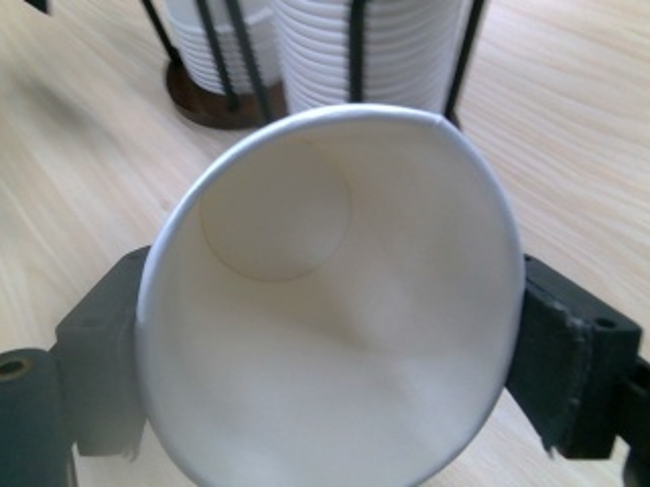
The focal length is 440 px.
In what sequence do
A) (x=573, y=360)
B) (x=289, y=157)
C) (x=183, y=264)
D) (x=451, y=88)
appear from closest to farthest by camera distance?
1. (x=573, y=360)
2. (x=183, y=264)
3. (x=289, y=157)
4. (x=451, y=88)

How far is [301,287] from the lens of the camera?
13.8 centimetres

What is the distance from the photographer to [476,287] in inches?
3.53

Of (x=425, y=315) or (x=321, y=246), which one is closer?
(x=425, y=315)

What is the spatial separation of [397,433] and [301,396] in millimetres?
21

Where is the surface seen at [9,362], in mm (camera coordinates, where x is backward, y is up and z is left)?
(-59, -17, 46)

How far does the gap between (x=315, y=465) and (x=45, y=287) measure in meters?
0.201

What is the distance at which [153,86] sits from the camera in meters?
0.293

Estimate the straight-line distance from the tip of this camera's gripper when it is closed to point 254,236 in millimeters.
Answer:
30

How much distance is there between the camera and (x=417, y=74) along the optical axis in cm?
17.5

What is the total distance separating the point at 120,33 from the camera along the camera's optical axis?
32.8 centimetres

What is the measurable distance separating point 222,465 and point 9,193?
264 mm

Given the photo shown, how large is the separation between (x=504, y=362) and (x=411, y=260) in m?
0.030

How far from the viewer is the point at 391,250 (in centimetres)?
11.4

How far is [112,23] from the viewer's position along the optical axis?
1.107 ft

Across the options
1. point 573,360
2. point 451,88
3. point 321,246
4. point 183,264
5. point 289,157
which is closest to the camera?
point 573,360

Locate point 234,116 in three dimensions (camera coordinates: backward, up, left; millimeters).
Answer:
(-255, 74, 53)

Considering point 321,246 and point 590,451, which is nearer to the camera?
point 590,451

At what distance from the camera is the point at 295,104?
20.0 centimetres

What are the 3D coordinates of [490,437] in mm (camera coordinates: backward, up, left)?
(-171, -73, -62)

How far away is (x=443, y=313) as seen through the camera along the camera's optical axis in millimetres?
97

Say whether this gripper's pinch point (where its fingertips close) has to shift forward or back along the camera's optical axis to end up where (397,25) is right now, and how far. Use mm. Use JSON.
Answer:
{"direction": "forward", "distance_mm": 40}

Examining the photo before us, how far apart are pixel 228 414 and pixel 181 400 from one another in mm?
11

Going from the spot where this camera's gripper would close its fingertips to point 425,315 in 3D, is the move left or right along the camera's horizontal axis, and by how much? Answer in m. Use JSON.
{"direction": "right", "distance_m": 0.024}

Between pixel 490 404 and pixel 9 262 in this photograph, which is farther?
pixel 9 262

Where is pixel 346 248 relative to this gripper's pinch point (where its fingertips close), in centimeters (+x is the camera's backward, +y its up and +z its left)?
(-2.5, 0.5, -0.8)
